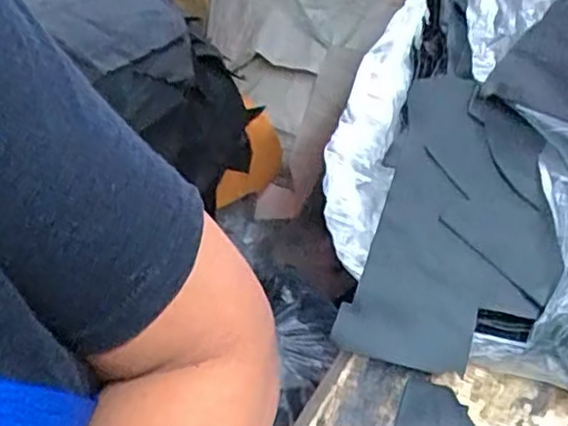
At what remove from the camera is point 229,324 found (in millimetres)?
286

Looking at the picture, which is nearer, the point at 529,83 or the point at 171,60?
the point at 529,83

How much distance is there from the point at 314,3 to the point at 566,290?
2.910 feet

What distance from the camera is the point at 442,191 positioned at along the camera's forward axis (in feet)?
1.355

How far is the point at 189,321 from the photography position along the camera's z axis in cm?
26.9

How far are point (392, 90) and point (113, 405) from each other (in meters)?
0.338

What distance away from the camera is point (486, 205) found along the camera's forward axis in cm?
40.5

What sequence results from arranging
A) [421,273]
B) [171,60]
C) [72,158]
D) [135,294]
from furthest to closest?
[171,60] → [421,273] → [135,294] → [72,158]

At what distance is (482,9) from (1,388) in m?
0.422

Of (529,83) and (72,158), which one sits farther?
(529,83)

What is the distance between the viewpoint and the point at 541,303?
384 mm

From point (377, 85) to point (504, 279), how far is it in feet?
0.669

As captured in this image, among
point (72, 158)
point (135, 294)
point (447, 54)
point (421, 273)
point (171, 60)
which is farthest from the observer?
point (171, 60)

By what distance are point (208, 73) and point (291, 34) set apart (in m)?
0.372

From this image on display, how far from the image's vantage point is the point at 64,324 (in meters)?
0.242

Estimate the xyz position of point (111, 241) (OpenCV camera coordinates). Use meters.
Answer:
(-0.061, 0.010, 0.243)

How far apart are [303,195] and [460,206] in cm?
88.5

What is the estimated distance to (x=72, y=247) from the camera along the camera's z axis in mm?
235

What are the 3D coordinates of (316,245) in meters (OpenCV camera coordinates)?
(0.063, 0.063, 1.305)

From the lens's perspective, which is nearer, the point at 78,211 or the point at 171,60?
the point at 78,211

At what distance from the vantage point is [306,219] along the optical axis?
1302 millimetres

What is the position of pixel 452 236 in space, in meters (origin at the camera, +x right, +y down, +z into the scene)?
(0.100, 0.014, 0.404)

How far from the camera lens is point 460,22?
49.8 cm
